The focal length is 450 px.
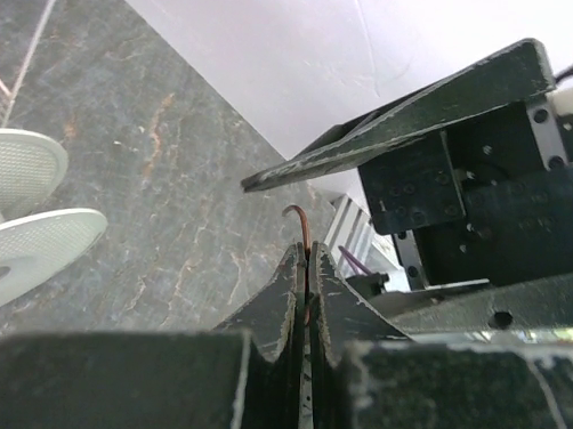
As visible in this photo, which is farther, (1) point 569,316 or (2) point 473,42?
(2) point 473,42

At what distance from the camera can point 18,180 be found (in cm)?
36.1

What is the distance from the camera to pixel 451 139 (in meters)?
0.194

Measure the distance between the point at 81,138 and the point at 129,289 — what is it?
7.72 inches

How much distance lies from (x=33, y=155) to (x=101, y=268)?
187mm

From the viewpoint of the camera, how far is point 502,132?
0.181m

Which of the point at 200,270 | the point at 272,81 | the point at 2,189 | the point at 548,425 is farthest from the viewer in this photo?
the point at 272,81

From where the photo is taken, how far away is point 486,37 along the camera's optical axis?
61.2 centimetres

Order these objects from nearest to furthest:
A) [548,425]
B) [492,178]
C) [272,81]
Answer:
[548,425] < [492,178] < [272,81]

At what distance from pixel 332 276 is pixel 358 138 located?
2.88 inches

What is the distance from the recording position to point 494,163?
0.186 meters

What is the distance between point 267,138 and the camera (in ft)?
2.586

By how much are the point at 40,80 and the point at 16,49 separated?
0.154ft

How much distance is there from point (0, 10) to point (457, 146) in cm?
61.0

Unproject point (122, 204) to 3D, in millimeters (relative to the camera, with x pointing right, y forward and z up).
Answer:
(-195, 547, 12)

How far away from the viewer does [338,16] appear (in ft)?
2.184

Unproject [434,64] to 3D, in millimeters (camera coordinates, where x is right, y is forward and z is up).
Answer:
(225, 659, 228)

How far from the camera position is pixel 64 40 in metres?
0.606

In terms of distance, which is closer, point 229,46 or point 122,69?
point 122,69

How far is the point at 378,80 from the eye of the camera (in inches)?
27.71

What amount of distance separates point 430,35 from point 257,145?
324 millimetres

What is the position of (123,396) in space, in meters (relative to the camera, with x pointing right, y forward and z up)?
(-0.011, 0.032, -0.013)
